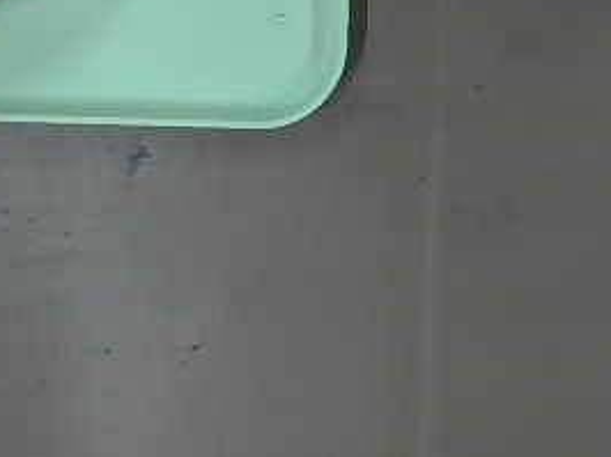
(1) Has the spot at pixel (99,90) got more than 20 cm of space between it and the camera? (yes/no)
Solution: yes
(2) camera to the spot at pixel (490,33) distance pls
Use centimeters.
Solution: 42 cm, roughly.
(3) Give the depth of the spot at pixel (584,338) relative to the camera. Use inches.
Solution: Its depth is about 18 in.
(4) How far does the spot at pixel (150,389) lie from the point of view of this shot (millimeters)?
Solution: 458 mm.
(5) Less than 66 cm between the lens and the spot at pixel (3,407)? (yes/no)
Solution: yes
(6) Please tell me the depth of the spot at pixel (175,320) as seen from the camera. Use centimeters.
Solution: Its depth is about 45 cm.
